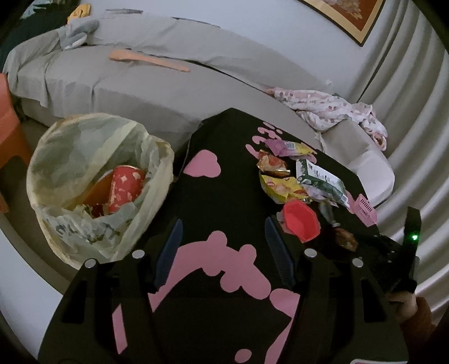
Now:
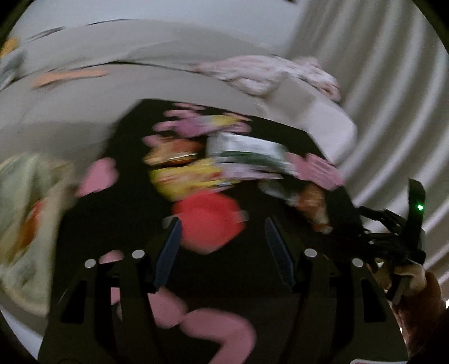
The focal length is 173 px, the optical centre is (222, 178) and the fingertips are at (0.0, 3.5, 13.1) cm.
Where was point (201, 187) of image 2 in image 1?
[297, 198]
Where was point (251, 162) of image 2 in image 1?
[322, 189]
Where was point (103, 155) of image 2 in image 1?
[200, 146]
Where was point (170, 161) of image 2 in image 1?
[273, 172]
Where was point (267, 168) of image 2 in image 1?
[331, 196]
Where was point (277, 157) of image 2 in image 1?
[340, 190]
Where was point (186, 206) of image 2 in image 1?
[287, 209]
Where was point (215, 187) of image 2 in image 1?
[302, 201]
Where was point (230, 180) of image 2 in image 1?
[310, 198]
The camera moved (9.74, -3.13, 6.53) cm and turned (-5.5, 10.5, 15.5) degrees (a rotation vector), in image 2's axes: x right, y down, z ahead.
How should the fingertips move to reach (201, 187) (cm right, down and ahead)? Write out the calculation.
In image 1: (297, 198)
Lens distortion: too large to triangulate
Depth ≈ 21.0 cm
Right of the camera = (x - centre x) * depth / focal length = (201 - 222) * 21.0 / 173 = -2.5 cm
Down from the camera = (y - centre y) * depth / focal length = (187 - 178) * 21.0 / 173 = 1.1 cm
From the fingertips = (right, down, depth) - fingertips = (-2.5, 1.1, 21.0) - (0.0, 3.5, 13.1) = (-2.5, -2.4, 7.9) cm
Is that point where the fingertips would close? no
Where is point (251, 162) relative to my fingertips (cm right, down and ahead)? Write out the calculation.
In image 1: (322, 189)
Lens distortion: too large to triangulate
Depth ≈ 28.3 cm
Right of the camera = (x - centre x) * depth / focal length = (251 - 222) * 28.3 / 173 = 4.7 cm
Down from the camera = (y - centre y) * depth / focal length = (162 - 178) * 28.3 / 173 = -2.6 cm
From the fingertips = (right, down, depth) - fingertips = (4.7, -2.6, 28.3) - (0.0, 3.5, 13.1) = (4.7, -6.1, 15.2) cm
Is that point where the fingertips would close? no
